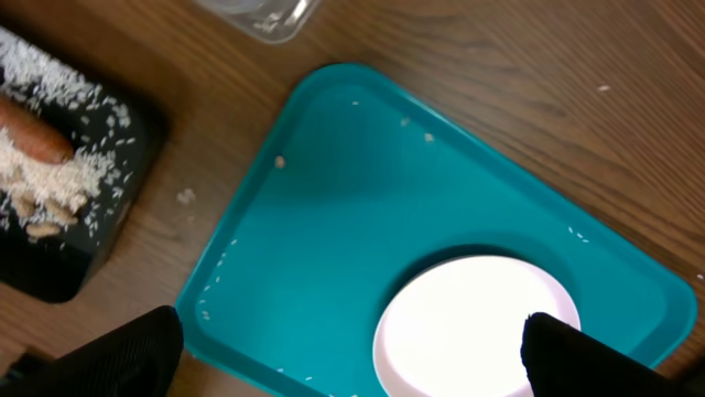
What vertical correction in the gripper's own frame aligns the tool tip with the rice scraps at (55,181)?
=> The gripper should go 1.7 inches down.
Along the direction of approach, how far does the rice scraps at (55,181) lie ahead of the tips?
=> About 7.7 inches, forward only.
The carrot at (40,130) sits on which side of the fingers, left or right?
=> From what I can see, left.
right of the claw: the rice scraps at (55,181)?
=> no
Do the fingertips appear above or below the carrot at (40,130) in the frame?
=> The fingertips appear below the carrot at (40,130) in the frame.
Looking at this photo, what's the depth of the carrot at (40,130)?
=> Around 10.6 inches.
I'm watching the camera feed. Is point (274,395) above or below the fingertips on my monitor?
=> In the picture, point (274,395) is below the fingertips.
